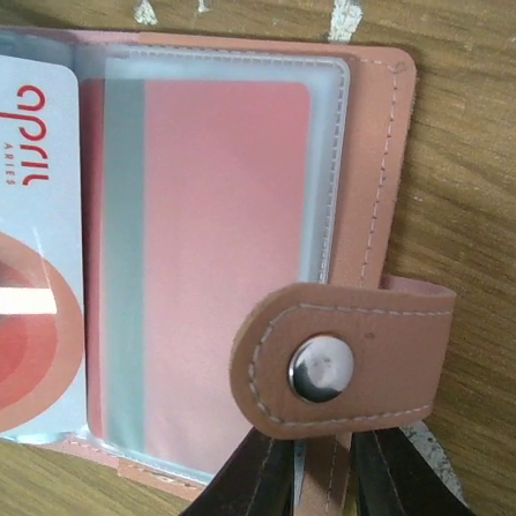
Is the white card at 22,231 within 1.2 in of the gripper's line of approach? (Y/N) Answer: N.
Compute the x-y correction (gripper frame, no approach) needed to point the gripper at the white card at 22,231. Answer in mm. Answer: Left 65 mm and up 39 mm.
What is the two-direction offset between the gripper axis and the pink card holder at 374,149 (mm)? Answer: Right 9 mm and up 56 mm.
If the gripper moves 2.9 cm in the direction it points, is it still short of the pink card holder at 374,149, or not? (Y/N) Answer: N.
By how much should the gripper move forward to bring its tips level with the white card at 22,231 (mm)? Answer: About 19 mm.
